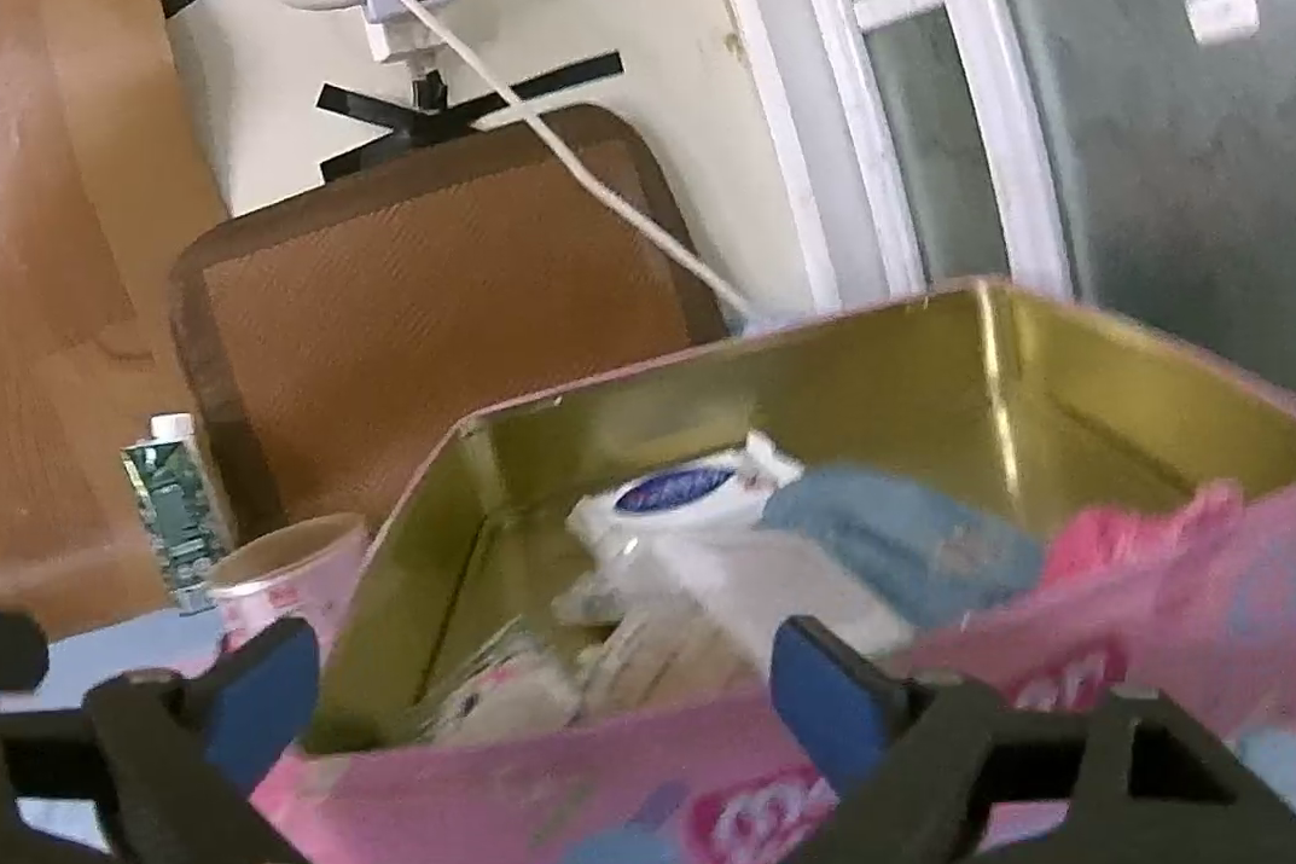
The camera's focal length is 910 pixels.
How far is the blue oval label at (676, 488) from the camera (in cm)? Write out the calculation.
Actual size ≈ 5.6 cm
Edge pixels: (617, 500), (731, 477)
Apparent size = √((731 − 617)² + (500 − 477)²) = 116 px
Distance from the camera = focal length × actual size ÷ apparent size = 910 × 5.6 ÷ 116 = 43.9 cm
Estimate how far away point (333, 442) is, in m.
0.604
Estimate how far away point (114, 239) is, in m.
0.568
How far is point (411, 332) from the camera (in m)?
0.600
